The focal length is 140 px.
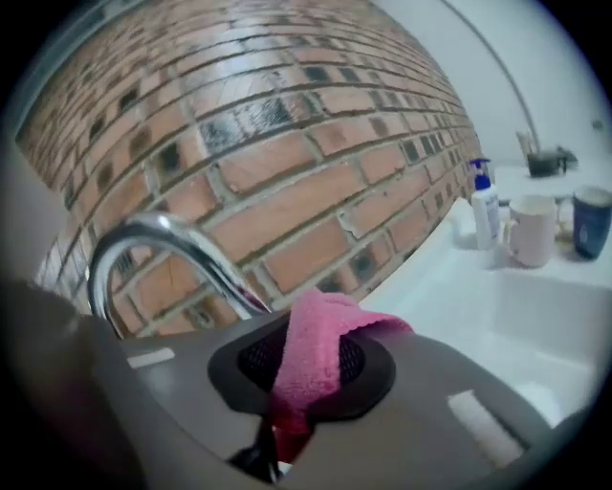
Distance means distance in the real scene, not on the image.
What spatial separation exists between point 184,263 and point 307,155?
0.648ft

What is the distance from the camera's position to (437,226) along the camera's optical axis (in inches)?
10.23

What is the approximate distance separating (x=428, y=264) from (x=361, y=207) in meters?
0.17

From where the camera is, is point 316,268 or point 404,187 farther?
point 404,187

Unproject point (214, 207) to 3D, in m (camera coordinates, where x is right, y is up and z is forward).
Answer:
(-0.102, 0.038, 0.142)

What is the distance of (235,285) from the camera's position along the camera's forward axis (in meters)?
0.09

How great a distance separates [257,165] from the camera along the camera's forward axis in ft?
0.50

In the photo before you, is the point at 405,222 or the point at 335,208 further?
the point at 405,222

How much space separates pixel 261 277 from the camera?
0.537 ft

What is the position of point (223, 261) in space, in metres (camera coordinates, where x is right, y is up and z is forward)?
(-0.053, -0.013, 0.084)

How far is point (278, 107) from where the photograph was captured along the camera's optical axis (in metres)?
0.15

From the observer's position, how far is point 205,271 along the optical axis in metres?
0.08

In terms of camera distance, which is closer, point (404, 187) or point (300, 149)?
point (300, 149)

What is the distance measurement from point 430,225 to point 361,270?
0.669 ft

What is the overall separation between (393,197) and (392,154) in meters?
0.08

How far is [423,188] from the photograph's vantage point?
0.24 metres

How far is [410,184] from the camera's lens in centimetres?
22.5

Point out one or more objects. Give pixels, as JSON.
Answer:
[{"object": "white mug", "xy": [532, 230]}, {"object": "soap pump bottle", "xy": [485, 215]}, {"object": "blue mug", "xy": [591, 222]}, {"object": "cloth", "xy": [321, 353]}]
